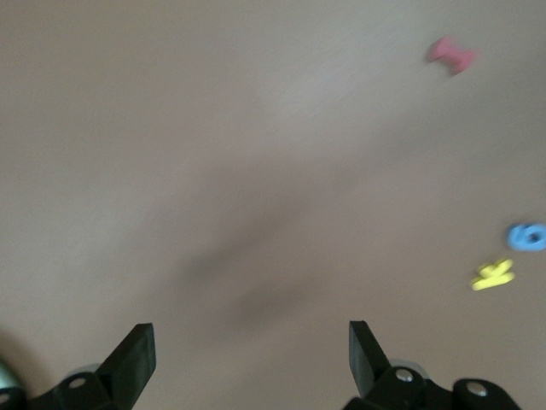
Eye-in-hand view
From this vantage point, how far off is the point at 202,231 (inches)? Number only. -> 12.6
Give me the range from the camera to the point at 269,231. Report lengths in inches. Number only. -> 12.5
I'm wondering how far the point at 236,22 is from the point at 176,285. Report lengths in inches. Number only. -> 9.9
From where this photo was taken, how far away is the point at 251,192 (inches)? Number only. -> 12.2
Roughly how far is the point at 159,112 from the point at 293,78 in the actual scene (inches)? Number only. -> 4.9
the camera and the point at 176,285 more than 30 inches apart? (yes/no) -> No
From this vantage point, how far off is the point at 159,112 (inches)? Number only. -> 11.7
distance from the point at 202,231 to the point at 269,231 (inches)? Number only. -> 2.5
